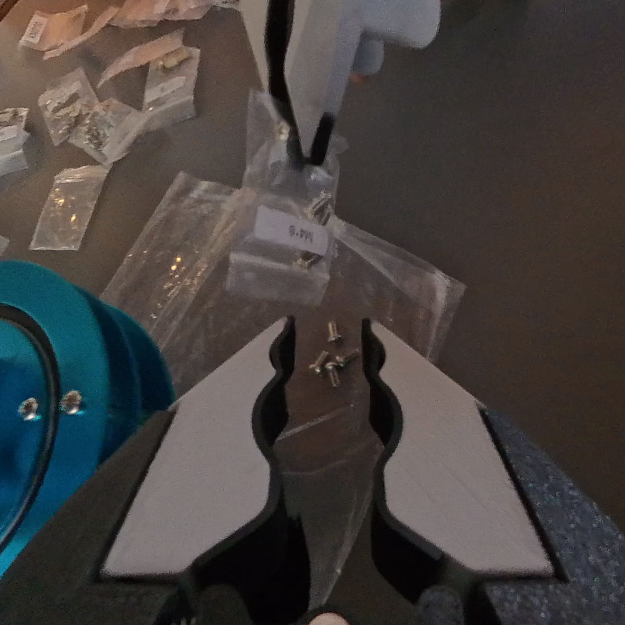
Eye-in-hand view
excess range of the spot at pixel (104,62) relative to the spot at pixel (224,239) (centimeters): 10.5
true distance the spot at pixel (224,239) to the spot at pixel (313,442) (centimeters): 11.5
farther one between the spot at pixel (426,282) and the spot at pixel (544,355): spot at pixel (426,282)
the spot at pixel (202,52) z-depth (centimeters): 29.7
